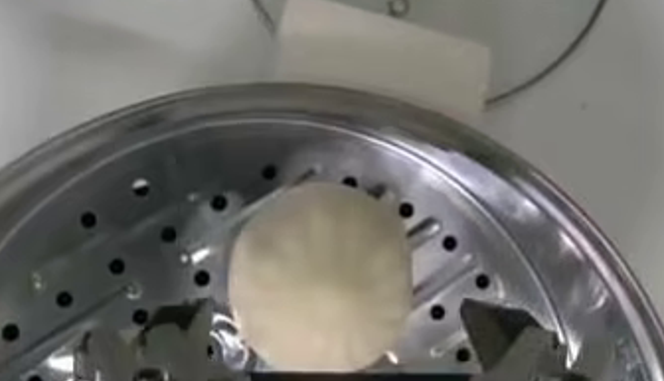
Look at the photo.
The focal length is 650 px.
nearest pick (point (125, 89), point (366, 324))	point (366, 324)
point (495, 156) z-depth (meters)	0.218
point-to-point distance point (366, 324)–point (443, 178) (meters)	0.072
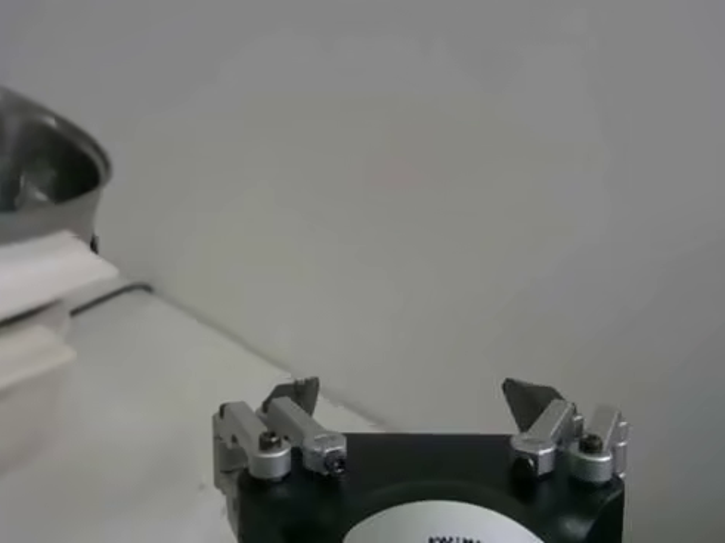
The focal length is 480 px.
nearest pick (point (519, 114), point (397, 198))	point (519, 114)
point (71, 371) z-depth (meters)	0.459
point-to-point distance point (270, 303)–point (397, 198) (meters)	0.213
